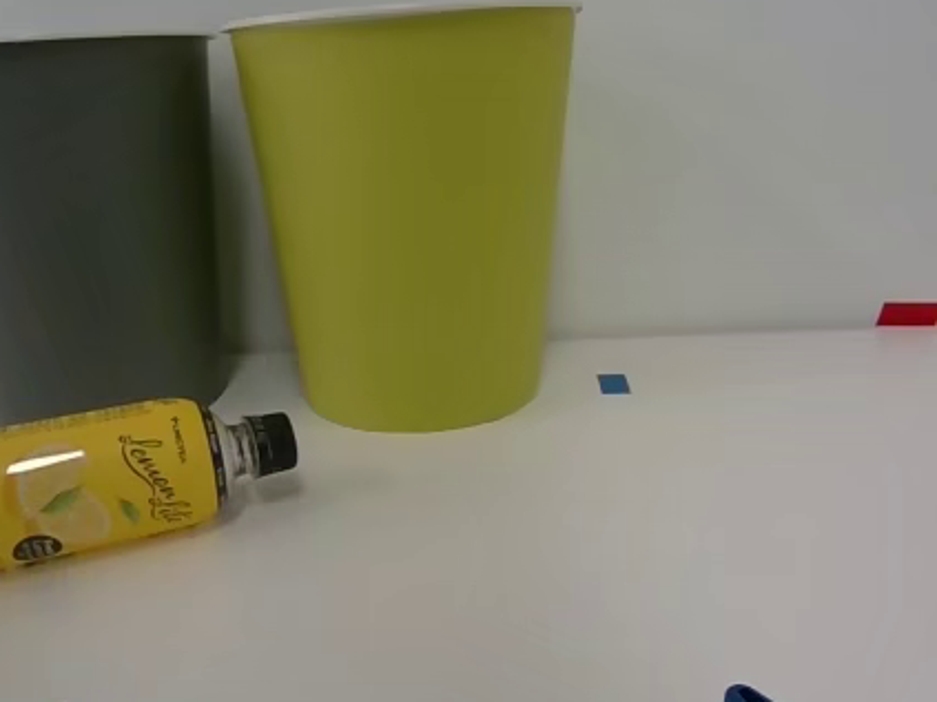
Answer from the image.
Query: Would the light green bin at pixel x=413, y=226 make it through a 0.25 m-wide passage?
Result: yes
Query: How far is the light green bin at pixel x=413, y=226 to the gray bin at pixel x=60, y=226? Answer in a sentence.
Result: In the real scene, the light green bin at pixel x=413, y=226 and the gray bin at pixel x=60, y=226 are separated by 0.196 m, point to point.
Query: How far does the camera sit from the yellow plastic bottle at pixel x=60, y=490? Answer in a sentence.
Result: From the lens, the yellow plastic bottle at pixel x=60, y=490 is about 0.382 m away.
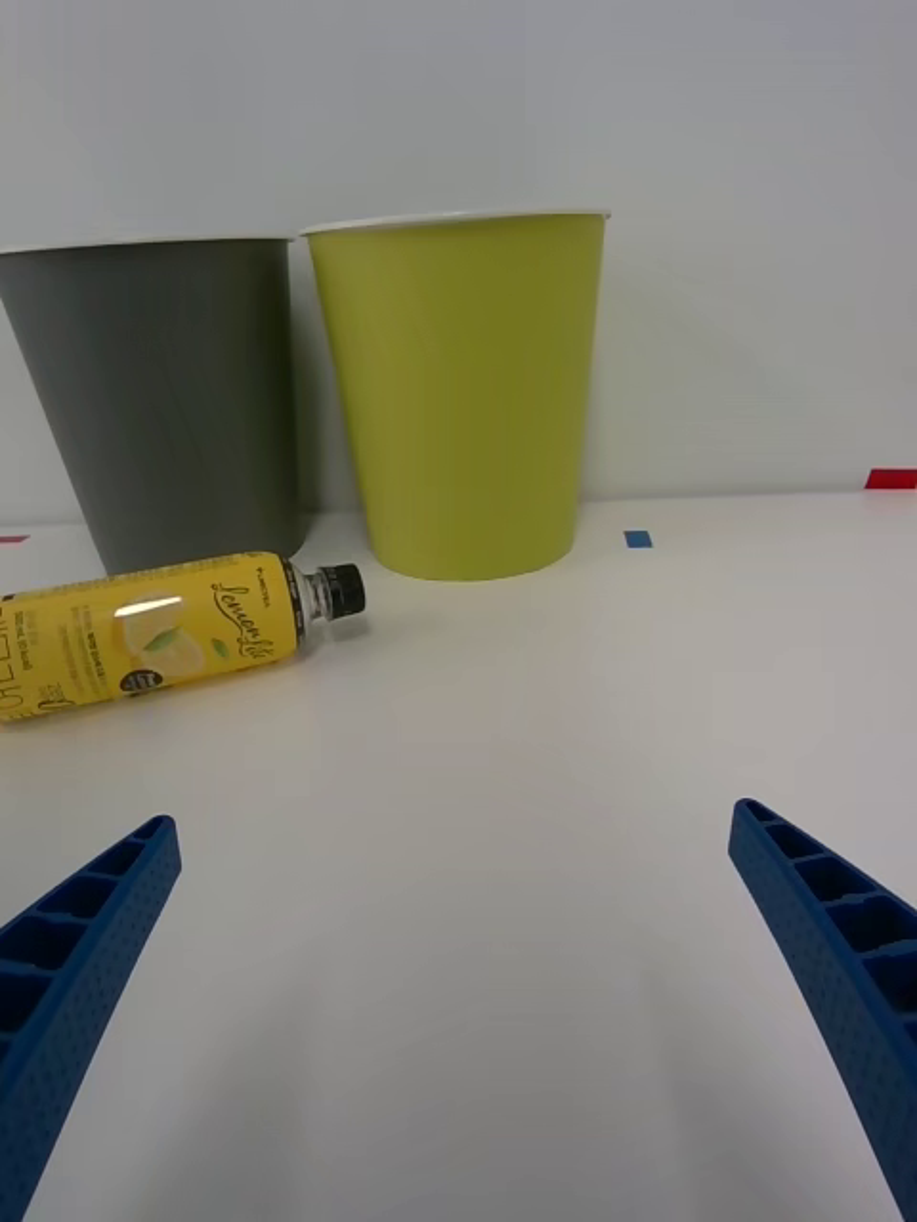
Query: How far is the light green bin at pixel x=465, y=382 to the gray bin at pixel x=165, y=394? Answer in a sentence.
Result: In the real scene, the light green bin at pixel x=465, y=382 and the gray bin at pixel x=165, y=394 are separated by 0.193 m, point to point.
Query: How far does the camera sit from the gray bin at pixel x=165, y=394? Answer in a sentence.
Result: From the lens, the gray bin at pixel x=165, y=394 is about 0.478 m away.
